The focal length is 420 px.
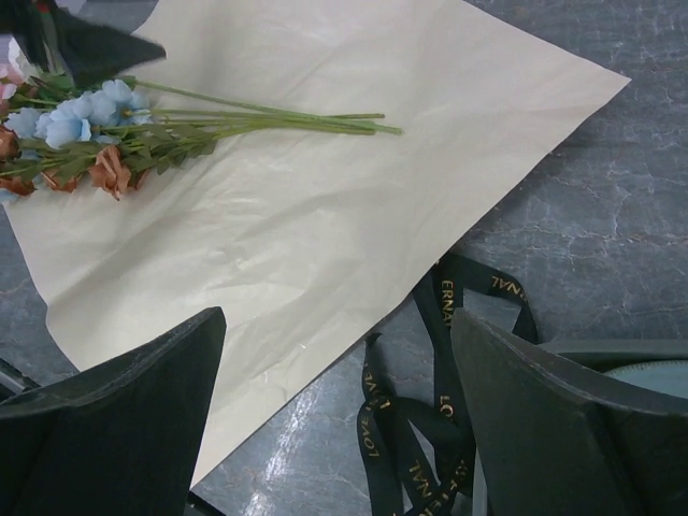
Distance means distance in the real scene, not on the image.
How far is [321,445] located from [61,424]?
324mm

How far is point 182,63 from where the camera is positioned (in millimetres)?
540

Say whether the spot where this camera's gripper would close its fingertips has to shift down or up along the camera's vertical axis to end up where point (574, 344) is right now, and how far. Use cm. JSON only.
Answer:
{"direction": "down", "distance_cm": 3.6}

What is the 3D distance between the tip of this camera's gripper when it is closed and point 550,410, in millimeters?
82

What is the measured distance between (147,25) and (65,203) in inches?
10.89

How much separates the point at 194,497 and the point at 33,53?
0.39m

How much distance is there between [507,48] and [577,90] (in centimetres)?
9.5

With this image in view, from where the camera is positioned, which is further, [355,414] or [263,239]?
[263,239]

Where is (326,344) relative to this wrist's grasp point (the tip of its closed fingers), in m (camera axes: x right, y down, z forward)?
(-0.012, 0.055, 0.226)

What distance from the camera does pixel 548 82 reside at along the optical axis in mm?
381

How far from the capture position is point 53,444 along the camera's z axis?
0.06 meters

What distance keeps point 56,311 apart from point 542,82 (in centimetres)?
56.1

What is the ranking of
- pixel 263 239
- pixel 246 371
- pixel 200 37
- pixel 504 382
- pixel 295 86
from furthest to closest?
pixel 200 37, pixel 295 86, pixel 263 239, pixel 246 371, pixel 504 382

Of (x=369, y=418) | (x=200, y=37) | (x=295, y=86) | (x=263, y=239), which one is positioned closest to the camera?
(x=369, y=418)

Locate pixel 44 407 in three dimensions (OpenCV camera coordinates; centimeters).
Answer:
(-4.8, 2.4, 6.8)

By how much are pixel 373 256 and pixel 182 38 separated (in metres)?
0.41

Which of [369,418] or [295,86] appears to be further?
[295,86]

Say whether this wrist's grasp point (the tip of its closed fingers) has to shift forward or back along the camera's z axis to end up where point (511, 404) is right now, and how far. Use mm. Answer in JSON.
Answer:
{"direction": "back", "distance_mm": 52}

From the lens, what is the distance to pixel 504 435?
10.1 cm

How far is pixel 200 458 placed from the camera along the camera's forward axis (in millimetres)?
380

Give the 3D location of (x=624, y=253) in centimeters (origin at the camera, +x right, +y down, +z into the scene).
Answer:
(23.3, -0.5, 34.4)

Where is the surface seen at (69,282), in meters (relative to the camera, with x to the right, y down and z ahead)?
(-0.313, 0.026, 0.479)

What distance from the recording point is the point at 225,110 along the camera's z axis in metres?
0.50

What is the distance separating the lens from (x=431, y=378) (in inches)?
13.85

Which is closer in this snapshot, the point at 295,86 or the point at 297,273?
the point at 297,273

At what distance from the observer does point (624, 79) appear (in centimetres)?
34.6

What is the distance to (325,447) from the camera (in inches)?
14.02
